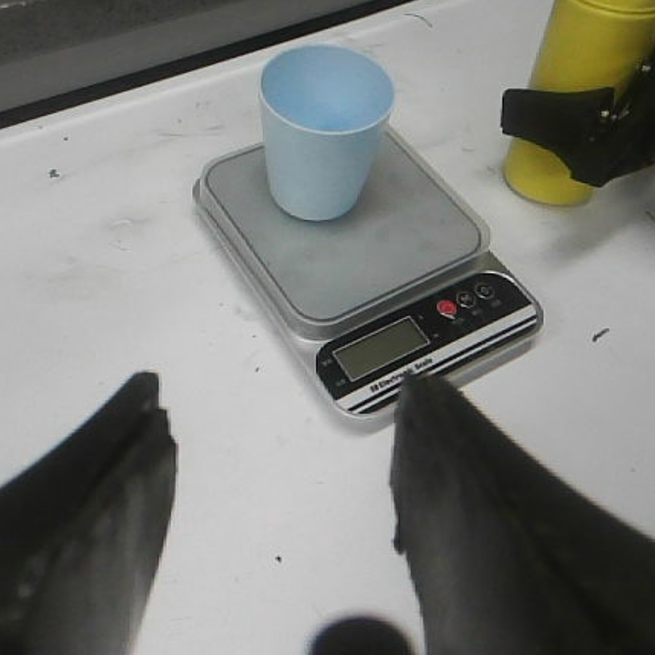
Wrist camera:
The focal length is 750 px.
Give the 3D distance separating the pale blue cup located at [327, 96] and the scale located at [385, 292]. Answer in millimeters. 120 mm
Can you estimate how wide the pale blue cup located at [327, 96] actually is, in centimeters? 6.3 cm
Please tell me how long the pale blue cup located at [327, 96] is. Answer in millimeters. 99 mm
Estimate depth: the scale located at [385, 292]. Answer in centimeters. 42.7 cm
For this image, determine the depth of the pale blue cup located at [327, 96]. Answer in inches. 17.3 in
